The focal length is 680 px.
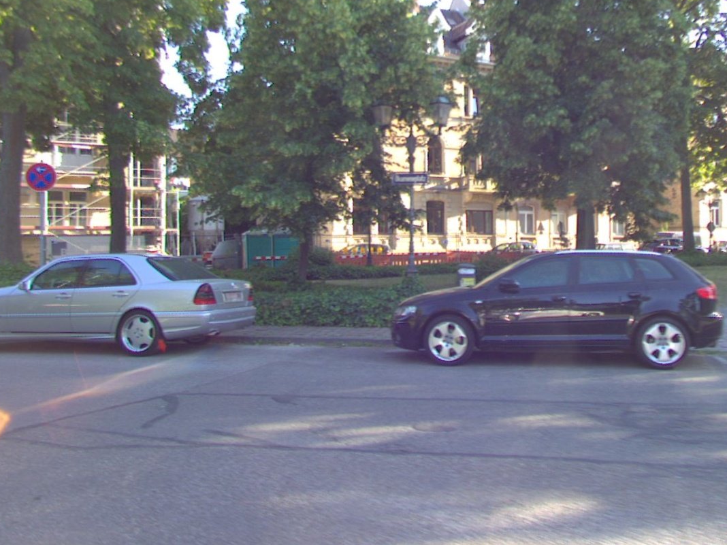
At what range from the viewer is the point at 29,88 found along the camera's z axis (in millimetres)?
15296

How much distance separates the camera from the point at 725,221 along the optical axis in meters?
55.3

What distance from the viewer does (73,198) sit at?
137 feet

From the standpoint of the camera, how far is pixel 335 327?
1208 centimetres

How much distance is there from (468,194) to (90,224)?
887 inches

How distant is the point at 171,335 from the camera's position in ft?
31.3

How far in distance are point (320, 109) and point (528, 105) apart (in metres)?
8.41

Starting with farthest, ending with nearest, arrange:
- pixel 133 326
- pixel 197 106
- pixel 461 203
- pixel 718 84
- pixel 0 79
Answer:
1. pixel 461 203
2. pixel 718 84
3. pixel 197 106
4. pixel 0 79
5. pixel 133 326

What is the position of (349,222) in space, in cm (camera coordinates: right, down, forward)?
(-25, -97, 1361)

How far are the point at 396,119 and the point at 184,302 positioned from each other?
5.72m

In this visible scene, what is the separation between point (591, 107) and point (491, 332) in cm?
885

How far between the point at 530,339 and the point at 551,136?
26.6 ft

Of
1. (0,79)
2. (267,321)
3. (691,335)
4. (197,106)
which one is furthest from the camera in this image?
(197,106)

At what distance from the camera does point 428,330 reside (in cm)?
843

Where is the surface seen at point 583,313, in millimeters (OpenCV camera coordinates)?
(2613, 473, 7837)

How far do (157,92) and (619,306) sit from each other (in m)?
14.2

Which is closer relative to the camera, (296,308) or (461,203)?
(296,308)

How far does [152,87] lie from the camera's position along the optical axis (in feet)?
59.3

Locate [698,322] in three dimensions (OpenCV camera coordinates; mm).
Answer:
(3981, 590, 7735)

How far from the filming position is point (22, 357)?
32.9 feet

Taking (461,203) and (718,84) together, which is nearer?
(718,84)

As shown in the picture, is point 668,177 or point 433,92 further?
point 668,177

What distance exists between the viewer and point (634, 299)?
7.80m
